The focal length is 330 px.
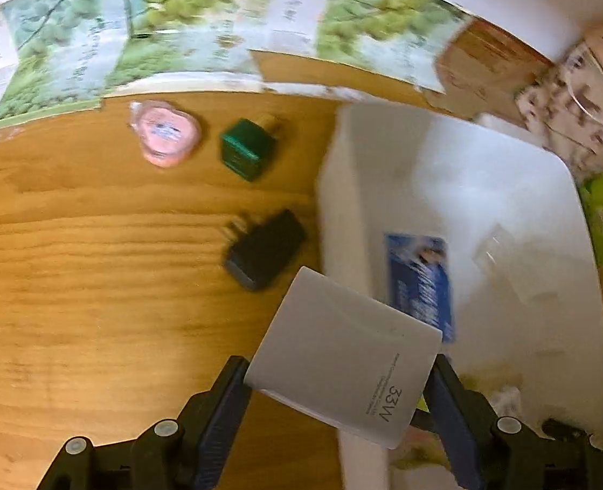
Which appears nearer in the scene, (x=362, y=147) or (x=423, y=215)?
(x=362, y=147)

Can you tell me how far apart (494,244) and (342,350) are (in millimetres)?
265

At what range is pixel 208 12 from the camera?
27.7cm

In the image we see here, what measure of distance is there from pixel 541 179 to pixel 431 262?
172 mm

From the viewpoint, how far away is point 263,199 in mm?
252

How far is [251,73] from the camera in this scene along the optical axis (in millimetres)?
289

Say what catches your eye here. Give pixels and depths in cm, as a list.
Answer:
- white bin (361, 464): 15.8 cm
- white box (345, 357): 9.7 cm
- black adapter (264, 248): 21.7 cm
- table (63, 292): 19.6 cm

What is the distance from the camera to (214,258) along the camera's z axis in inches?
9.06

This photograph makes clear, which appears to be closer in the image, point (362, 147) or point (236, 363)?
point (236, 363)

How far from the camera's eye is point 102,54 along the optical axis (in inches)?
10.42

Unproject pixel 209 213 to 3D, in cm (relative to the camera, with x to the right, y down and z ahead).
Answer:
(-6.8, -2.4, 23.9)

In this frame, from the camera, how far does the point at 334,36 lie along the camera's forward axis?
12.82 inches

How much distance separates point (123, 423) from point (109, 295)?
0.294 ft

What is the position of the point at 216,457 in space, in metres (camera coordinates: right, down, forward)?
(-0.024, 0.054, 0.071)

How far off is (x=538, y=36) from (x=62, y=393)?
603 mm

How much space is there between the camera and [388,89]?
12.80 inches

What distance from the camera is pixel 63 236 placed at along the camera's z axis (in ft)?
0.682

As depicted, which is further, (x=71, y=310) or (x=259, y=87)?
(x=259, y=87)
